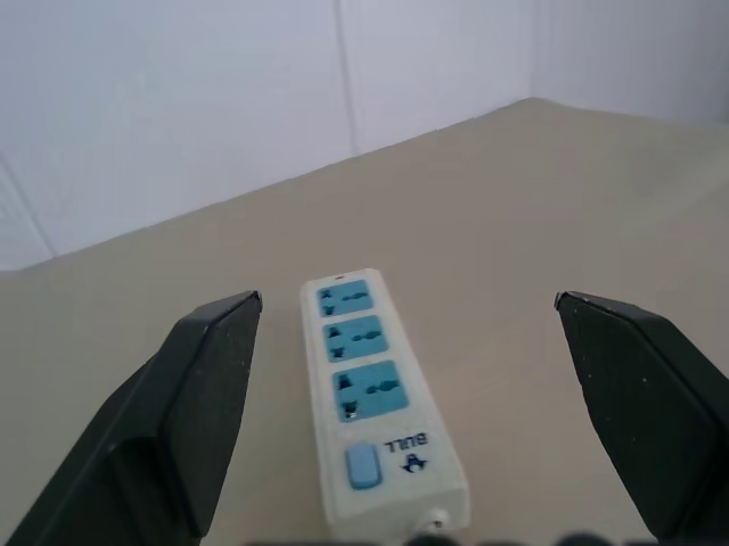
1. What's the depth to the point at (422, 441)?
178 millimeters.
2. farther from camera: the point at (101, 173) than the point at (423, 515)?
Yep.
3. Which is the far one, the point at (106, 217) or the point at (425, 511)?
The point at (106, 217).
4. I need the actual distance from the point at (154, 142) to the point at (425, 511), not the on-screen one.
425 millimeters.
5. Guess how far the point at (154, 142) is from the lens.
445 millimeters.
